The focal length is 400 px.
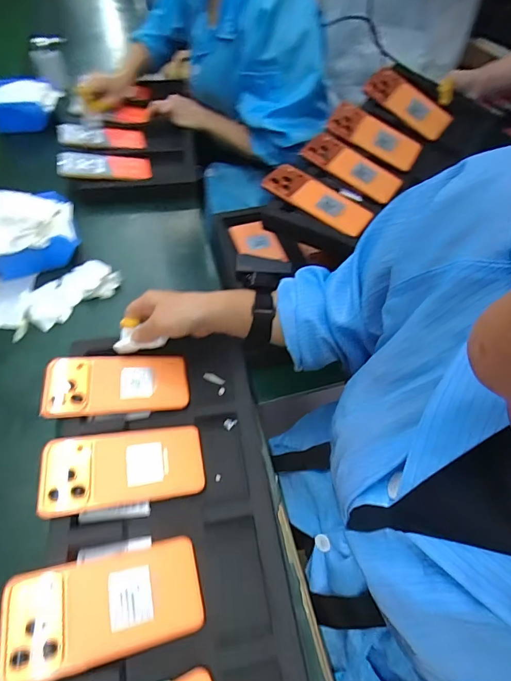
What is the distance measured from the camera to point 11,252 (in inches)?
22.46

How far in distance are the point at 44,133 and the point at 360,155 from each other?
697mm

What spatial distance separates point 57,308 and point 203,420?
0.974ft

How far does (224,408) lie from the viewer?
0.475 m

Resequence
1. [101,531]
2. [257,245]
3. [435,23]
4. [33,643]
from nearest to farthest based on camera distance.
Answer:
1. [33,643]
2. [101,531]
3. [257,245]
4. [435,23]

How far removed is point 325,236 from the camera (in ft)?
1.784

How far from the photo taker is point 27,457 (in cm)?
44.6

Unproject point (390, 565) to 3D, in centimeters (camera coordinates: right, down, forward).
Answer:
(9.0, 15.0, 26.7)

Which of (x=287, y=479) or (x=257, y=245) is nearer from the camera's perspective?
(x=287, y=479)

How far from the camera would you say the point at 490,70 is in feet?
2.401

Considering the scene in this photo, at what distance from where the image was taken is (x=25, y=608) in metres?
0.336

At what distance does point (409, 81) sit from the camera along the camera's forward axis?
751 mm

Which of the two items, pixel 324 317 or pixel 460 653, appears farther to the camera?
pixel 324 317

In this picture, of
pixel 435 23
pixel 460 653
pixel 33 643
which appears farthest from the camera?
pixel 435 23

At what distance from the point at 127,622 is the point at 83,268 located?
0.490 m

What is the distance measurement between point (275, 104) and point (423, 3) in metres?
0.365

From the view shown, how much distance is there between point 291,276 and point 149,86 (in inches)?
34.78

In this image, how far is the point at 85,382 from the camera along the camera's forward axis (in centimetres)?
47.7

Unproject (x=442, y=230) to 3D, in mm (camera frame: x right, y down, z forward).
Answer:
(129, -76, 278)

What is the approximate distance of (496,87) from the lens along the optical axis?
29.23 inches

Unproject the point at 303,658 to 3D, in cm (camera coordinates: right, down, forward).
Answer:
(4.0, 26.5, 33.3)

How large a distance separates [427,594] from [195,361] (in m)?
0.371

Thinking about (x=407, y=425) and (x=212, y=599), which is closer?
(x=407, y=425)
